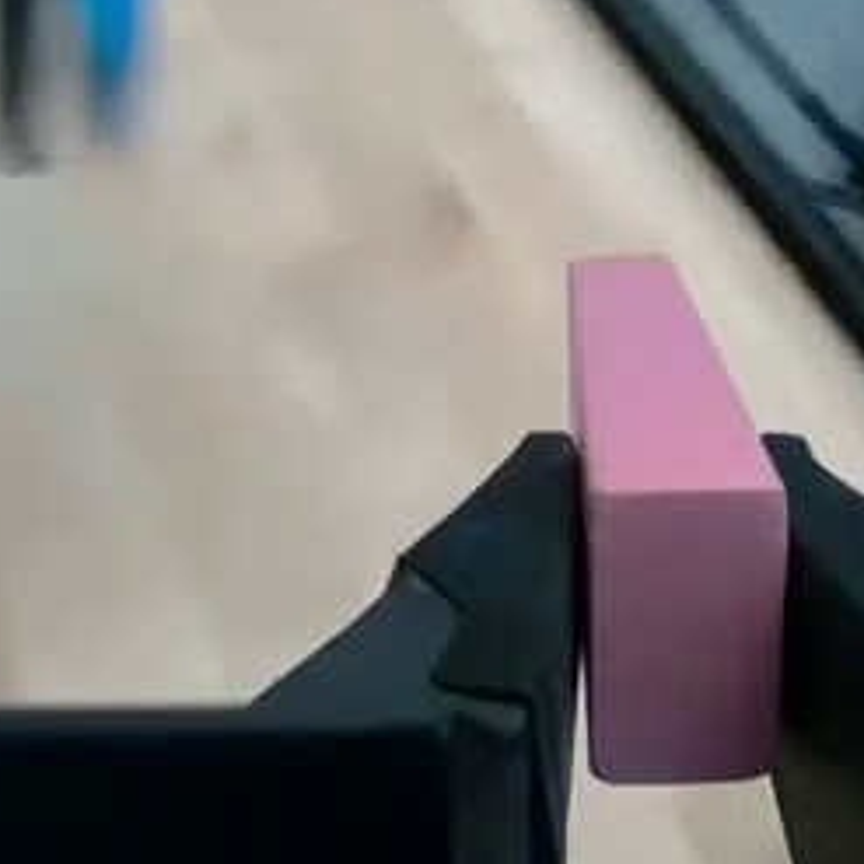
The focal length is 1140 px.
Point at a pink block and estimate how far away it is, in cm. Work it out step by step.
Pixel: (680, 480)
Edge pixels: (586, 524), (785, 514)
Size in pixels = √((785 - 586)² + (524 - 514)²) = 199 px
Real size ≈ 1.4 cm
Depth = focal length · real size / size in pixels = 1140 · 1.4 / 199 = 8.0 cm
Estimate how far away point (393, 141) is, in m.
0.438
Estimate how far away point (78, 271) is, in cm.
36.0
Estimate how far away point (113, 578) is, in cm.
29.9
